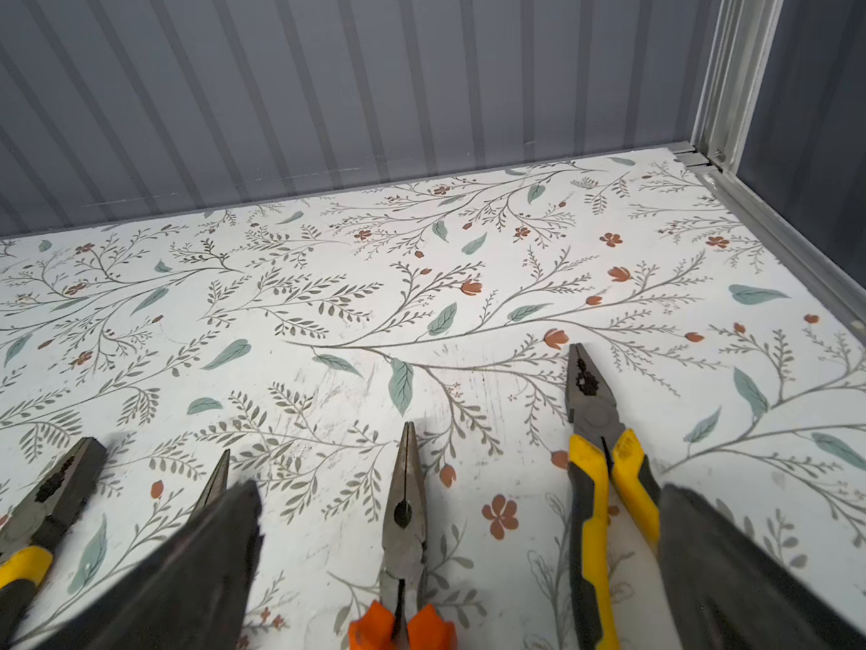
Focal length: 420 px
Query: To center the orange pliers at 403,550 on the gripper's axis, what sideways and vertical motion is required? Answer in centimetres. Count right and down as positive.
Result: (-2.5, 8.2)
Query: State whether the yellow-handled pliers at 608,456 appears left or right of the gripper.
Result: right
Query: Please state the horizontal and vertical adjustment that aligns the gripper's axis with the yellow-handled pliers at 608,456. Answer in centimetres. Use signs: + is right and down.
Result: (6.5, 6.8)
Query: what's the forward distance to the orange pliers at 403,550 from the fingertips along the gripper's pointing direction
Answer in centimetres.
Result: 4.2
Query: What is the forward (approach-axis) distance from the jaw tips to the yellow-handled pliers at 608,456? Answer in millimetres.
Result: 74
